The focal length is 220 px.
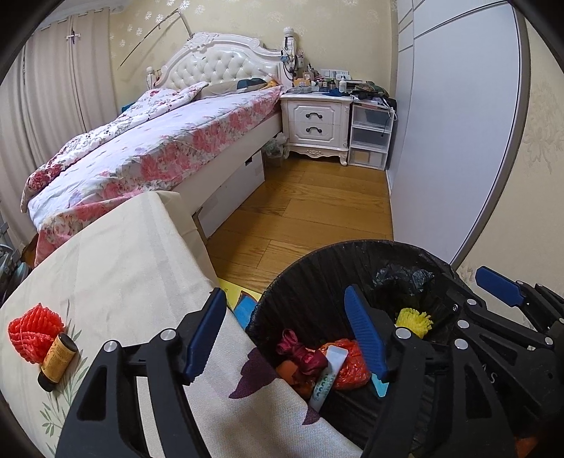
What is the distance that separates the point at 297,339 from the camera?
0.237m

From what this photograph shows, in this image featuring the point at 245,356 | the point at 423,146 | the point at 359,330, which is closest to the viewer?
the point at 359,330

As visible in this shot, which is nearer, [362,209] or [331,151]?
[362,209]

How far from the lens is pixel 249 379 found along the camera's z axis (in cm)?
10.9

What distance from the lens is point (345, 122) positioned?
1404 mm

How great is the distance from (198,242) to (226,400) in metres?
0.360

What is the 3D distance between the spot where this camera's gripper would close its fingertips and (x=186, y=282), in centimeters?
8.8

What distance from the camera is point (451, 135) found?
16.64 inches

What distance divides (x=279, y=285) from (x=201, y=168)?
0.777m

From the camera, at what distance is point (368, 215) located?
1201 mm

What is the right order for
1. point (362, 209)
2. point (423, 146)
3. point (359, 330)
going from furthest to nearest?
1. point (362, 209)
2. point (423, 146)
3. point (359, 330)

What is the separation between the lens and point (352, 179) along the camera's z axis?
149.9 centimetres

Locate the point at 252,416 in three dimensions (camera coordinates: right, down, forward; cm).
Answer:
(-1.9, 10.4, 9.1)

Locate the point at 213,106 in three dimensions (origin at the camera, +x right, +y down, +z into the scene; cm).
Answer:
(-41.5, -75.0, 103.1)

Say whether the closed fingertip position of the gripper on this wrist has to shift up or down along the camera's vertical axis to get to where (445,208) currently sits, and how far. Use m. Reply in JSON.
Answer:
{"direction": "up", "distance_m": 0.111}

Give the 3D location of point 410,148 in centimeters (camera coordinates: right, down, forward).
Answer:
(62.6, -44.0, 88.8)

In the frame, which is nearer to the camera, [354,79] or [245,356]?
[245,356]

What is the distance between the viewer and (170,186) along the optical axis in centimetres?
66.9

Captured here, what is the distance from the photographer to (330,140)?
1539 mm

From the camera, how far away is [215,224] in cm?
113.4

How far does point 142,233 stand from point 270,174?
4.705 feet

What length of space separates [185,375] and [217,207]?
1.118m

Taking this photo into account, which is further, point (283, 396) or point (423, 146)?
point (423, 146)

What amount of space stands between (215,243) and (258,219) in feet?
0.913

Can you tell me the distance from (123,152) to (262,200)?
0.889 metres

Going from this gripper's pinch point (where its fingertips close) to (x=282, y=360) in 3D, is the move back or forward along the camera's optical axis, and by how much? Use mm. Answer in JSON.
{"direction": "forward", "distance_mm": 95}

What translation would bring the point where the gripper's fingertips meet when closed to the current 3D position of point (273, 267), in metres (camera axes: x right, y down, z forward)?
(-0.053, 0.107, 0.840)
